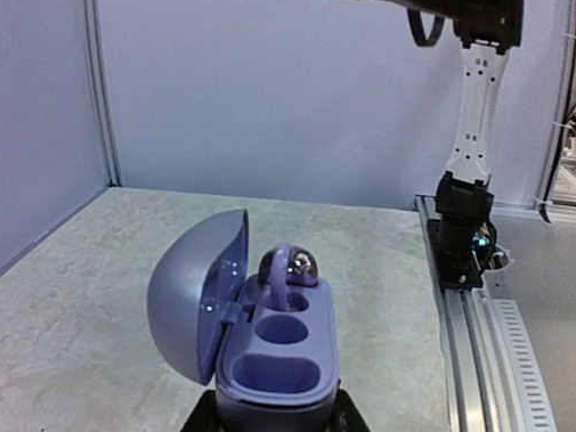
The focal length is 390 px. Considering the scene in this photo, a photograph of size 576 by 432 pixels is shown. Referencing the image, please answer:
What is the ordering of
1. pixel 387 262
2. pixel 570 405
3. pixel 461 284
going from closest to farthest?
pixel 570 405 → pixel 461 284 → pixel 387 262

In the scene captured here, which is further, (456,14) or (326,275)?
(326,275)

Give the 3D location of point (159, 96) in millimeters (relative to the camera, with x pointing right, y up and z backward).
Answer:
(-289, 270, -814)

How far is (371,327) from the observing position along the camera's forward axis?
47.6 centimetres

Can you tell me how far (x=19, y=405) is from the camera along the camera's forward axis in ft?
1.108

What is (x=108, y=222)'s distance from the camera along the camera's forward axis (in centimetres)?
71.8

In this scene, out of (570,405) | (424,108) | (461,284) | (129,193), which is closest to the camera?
(570,405)

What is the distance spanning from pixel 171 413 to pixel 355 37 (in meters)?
0.681

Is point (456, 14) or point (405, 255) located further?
point (405, 255)

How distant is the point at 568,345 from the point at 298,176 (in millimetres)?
614

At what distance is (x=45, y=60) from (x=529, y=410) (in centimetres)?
97.4

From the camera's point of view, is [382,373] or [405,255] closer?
[382,373]

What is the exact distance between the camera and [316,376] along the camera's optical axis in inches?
3.09

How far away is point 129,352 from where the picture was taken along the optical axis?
0.431 meters

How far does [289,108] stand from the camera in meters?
0.772

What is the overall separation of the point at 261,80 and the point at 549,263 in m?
0.650

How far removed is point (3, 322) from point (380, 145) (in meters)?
0.747

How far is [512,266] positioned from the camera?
0.576 metres

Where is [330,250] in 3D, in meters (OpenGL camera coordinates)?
(0.070, -0.056, -0.637)

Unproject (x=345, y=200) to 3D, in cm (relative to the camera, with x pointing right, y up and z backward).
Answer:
(12.4, 3.5, -84.1)

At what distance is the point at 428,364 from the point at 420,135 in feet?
1.567

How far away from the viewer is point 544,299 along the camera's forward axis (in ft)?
1.632

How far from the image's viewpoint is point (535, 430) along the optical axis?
12.36 inches
